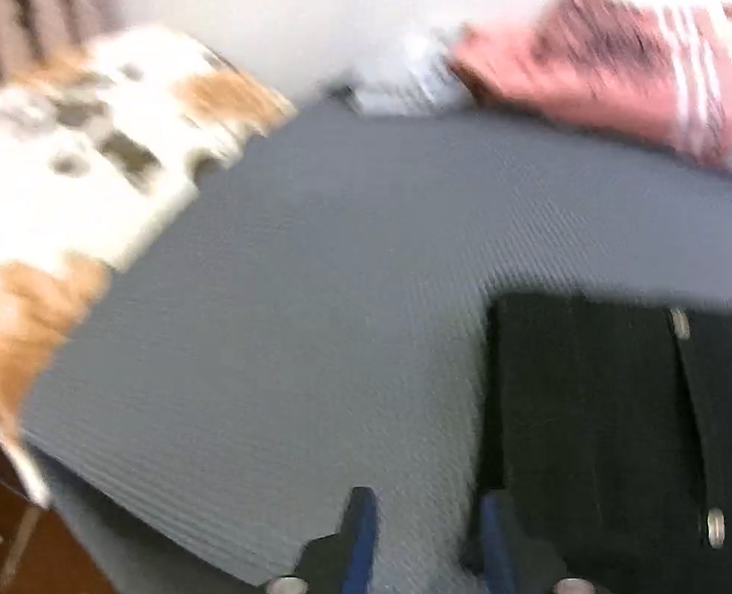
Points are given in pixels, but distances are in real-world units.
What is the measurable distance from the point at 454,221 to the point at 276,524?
26.3 centimetres

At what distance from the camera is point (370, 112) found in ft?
1.867

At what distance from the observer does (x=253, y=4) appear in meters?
0.655

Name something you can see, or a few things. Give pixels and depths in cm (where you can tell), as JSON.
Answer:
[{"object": "grey mattress", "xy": [312, 339], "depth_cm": 28.9}, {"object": "floral pillow", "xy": [29, 213]}]

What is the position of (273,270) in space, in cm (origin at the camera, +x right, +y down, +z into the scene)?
(-7.1, -2.1, 34.8)

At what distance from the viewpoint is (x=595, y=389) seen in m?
0.189

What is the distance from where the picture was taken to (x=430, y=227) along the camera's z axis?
1.188 feet

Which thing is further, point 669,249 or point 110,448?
point 669,249

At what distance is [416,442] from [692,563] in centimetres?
15.0

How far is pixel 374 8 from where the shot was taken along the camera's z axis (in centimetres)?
61.5

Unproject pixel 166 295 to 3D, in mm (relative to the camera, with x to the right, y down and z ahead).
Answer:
(-162, -7, 349)

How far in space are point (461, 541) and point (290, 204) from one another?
324 millimetres

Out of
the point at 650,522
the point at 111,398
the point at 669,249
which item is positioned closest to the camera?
the point at 650,522

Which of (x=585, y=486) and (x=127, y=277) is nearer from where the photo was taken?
(x=585, y=486)

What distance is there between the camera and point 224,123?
22.17 inches

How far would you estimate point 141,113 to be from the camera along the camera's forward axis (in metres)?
0.498

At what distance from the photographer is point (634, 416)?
7.14 inches

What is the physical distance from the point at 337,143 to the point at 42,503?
1.566 feet
